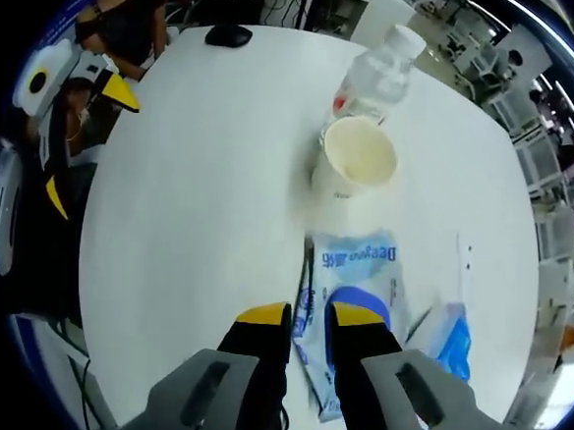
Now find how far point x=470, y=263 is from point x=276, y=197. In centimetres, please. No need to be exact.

35 centimetres.

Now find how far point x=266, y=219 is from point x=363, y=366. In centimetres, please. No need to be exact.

19 centimetres.

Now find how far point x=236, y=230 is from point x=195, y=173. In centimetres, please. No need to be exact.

9 centimetres.

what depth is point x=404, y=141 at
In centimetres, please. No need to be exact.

29 centimetres.

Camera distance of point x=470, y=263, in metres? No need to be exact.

0.26 metres.

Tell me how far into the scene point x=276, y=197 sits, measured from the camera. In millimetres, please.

237 millimetres.

